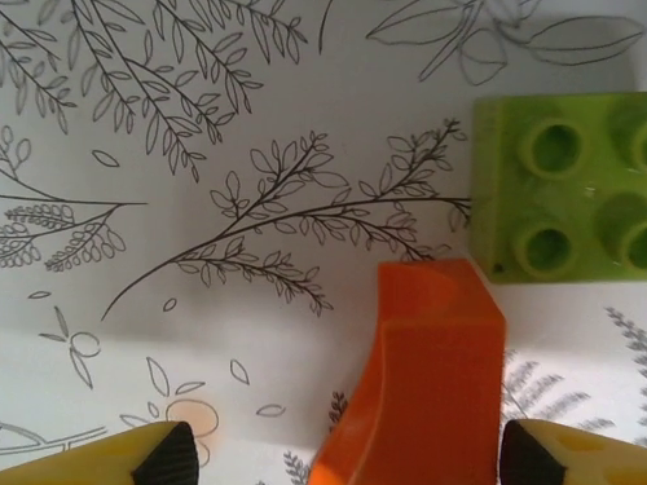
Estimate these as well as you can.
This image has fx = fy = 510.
the spot at 13,220 or the green square brick at 586,188 farther away ... spot at 13,220
the spot at 210,295 behind the orange wedge brick at 418,427 (depth) (cm) ... 3.1
the spot at 130,382 depth (cm) ... 11.9
the spot at 197,375-the spot at 616,67 closer to camera ... spot at 616,67
the spot at 470,462 range from camera (cm) ... 8.2
the green square brick at 586,188 → the orange wedge brick at 418,427 length (cm) ... 4.7
camera range to the spot at 614,256 (cm) ... 8.2
